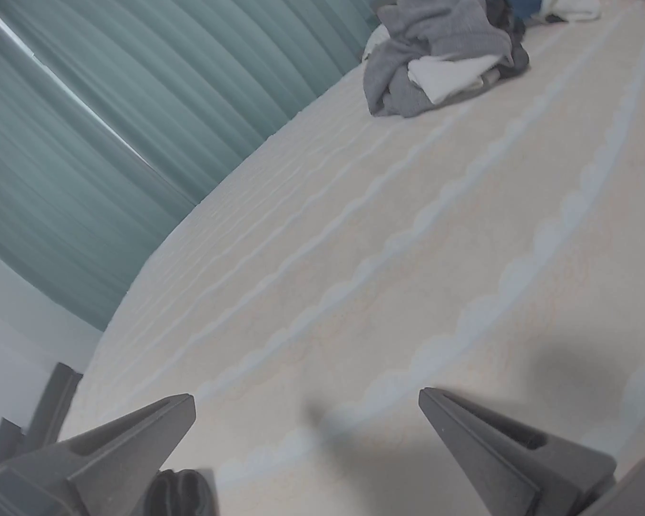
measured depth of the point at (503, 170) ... 0.147 m
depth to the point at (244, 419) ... 0.140 m
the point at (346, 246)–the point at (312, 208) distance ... 0.100 m
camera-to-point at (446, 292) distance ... 0.122 m
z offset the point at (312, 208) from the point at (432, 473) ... 0.209 m
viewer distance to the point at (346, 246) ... 0.198 m
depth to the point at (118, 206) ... 1.285 m
